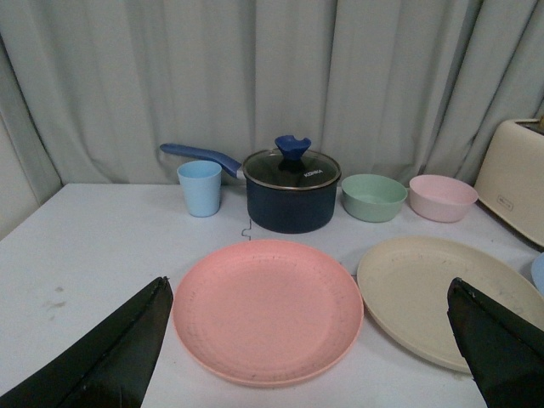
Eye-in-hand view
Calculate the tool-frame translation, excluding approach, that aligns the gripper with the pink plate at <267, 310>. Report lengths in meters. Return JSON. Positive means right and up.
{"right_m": -0.014, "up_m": -0.257}

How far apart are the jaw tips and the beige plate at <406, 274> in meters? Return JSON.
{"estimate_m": 0.425}

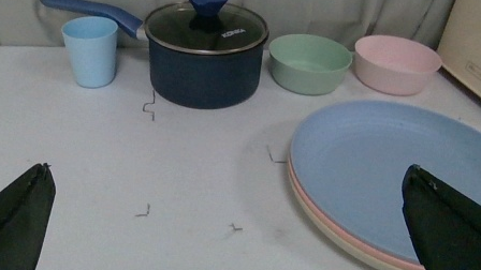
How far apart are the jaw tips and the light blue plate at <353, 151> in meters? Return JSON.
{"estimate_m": 0.428}

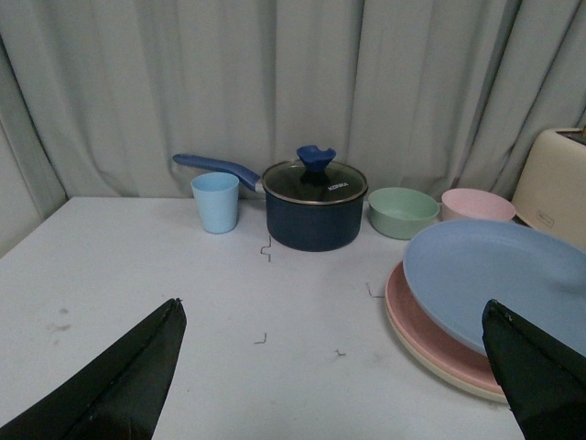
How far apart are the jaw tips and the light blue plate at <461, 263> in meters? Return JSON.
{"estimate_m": 0.436}

